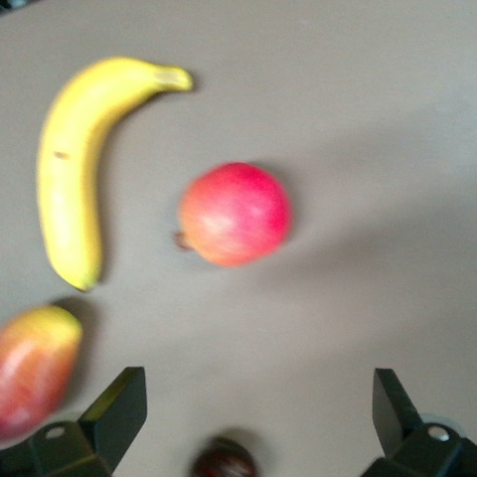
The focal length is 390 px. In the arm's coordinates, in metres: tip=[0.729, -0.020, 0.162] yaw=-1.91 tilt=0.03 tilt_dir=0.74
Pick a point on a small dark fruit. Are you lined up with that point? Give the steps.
Small dark fruit: at (224, 461)
Spot straight below the gripper: (276, 301)
Offset right in the picture: about -0.043 m
Offset up in the picture: about -0.120 m
Picture right, in the arm's axes = (cos(yaw), sin(yaw)) = (cos(-1.91), sin(-1.91)) = (-0.333, -0.943)
Picture up, in the arm's axes = (-sin(yaw), cos(yaw)) = (0.943, -0.333)
Move = offset right * picture right + offset up * picture up = -0.043 * (-0.333, -0.943) + (-0.120) * (0.943, -0.333) = (-0.099, 0.081) m
Goal = tip + move = (0.729, -0.020) + (-0.099, 0.081) = (0.630, 0.061) m
Distance to move = sqrt((-0.099)^2 + 0.081^2) = 0.128 m
Lined up (within 0.02 m)? 0.128 >= 0.02, so no
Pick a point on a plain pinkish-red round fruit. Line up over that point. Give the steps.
Plain pinkish-red round fruit: at (234, 214)
Spot straight below the gripper: (276, 301)
Offset right in the picture: about -0.023 m
Offset up in the picture: about 0.075 m
Picture right, in the arm's axes = (cos(yaw), sin(yaw)) = (cos(-1.91), sin(-1.91)) = (-0.333, -0.943)
Picture up, in the arm's axes = (-sin(yaw), cos(yaw)) = (0.943, -0.333)
Move = offset right * picture right + offset up * picture up = -0.023 * (-0.333, -0.943) + 0.075 * (0.943, -0.333) = (0.078, -0.003) m
Goal = tip + move = (0.729, -0.020) + (0.078, -0.003) = (0.807, -0.023) m
Distance to move = sqrt(0.078^2 + (-0.003)^2) = 0.078 m
Lined up before the move (within 0.02 m)? 0.078 >= 0.02, so no
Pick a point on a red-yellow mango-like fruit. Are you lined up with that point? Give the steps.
Red-yellow mango-like fruit: at (24, 370)
Spot straight below the gripper: (276, 301)
Offset right in the picture: about -0.187 m
Offset up in the picture: about -0.038 m
Picture right, in the arm's axes = (cos(yaw), sin(yaw)) = (cos(-1.91), sin(-1.91)) = (-0.333, -0.943)
Picture up, in the arm's axes = (-sin(yaw), cos(yaw)) = (0.943, -0.333)
Move = offset right * picture right + offset up * picture up = -0.187 * (-0.333, -0.943) + (-0.038) * (0.943, -0.333) = (0.026, 0.189) m
Goal = tip + move = (0.729, -0.020) + (0.026, 0.189) = (0.755, 0.169) m
Distance to move = sqrt(0.026^2 + 0.189^2) = 0.191 m
Lined up (within 0.02 m)? 0.191 >= 0.02, so no
